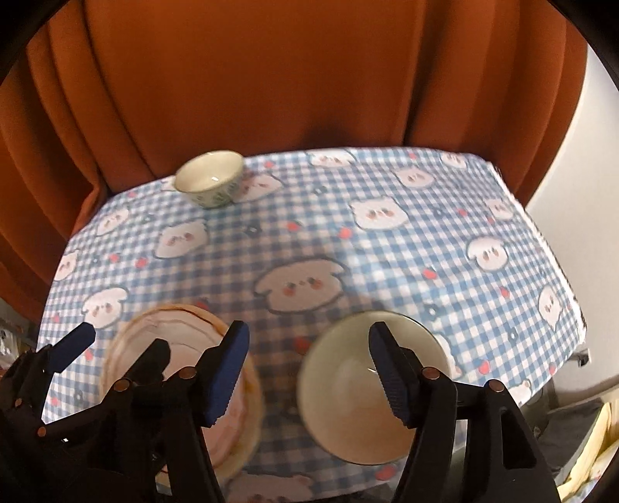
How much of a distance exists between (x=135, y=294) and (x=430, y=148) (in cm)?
70.3

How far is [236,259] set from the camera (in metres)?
0.325

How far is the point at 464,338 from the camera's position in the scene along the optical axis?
0.255 m

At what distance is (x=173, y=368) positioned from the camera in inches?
8.32

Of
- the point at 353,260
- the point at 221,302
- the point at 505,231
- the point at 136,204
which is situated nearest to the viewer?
the point at 221,302

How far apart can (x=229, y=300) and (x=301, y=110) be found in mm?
378

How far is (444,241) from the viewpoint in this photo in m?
0.348

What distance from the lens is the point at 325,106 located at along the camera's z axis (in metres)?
0.397

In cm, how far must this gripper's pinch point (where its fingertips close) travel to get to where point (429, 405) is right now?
8.1

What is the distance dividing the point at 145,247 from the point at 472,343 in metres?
0.521

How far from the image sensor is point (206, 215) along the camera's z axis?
0.376 m

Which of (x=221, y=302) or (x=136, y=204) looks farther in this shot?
(x=136, y=204)

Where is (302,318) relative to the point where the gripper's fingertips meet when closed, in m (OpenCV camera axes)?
(-0.007, 0.026, 0.148)

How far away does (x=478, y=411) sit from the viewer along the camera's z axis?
54 mm

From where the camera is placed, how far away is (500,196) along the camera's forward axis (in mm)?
440

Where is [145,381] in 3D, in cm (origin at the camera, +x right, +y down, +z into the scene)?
(-7.9, 5.6, 8.6)

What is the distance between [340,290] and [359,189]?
0.704ft

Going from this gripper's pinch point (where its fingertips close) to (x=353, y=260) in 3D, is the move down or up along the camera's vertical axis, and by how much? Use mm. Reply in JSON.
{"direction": "up", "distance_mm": 43}

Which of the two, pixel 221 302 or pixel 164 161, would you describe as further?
pixel 164 161

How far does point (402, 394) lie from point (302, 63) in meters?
0.472

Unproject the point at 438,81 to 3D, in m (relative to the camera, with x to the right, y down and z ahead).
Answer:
(0.288, -0.406, 0.348)

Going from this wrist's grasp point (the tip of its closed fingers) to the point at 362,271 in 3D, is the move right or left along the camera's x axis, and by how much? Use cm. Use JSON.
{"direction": "right", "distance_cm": 7.2}

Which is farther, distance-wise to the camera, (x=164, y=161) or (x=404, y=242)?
(x=164, y=161)

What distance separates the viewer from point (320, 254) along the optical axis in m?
0.330

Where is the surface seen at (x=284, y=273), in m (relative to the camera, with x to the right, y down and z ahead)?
(-0.030, 0.010, 0.312)

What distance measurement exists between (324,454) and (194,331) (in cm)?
18.5

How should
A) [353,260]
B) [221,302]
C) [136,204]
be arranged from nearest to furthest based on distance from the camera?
[221,302] < [353,260] < [136,204]
